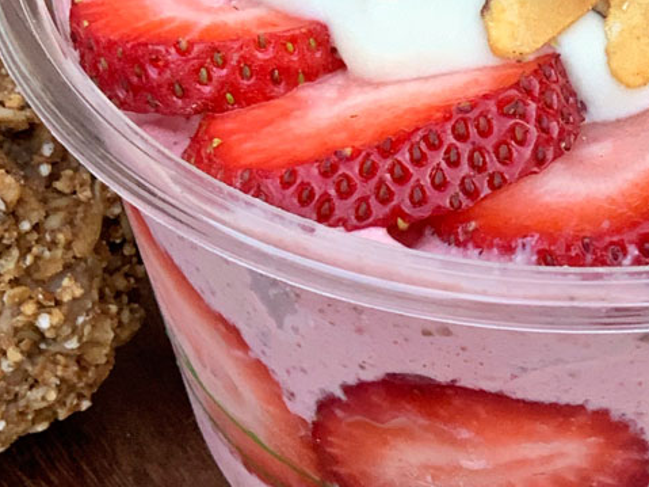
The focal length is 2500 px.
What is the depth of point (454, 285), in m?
0.23
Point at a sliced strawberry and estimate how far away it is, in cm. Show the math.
Location: (393, 143)
Edges: (194, 164), (579, 118)
Size in pixels = √((579 − 194)² + (164 − 118)²) = 388 px
True size ≈ 3.6 cm
Distance = focal length × true size ÷ size in pixels = 2500 × 3.6 ÷ 388 = 23.2 cm
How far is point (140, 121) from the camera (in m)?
0.25
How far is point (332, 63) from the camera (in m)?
0.25
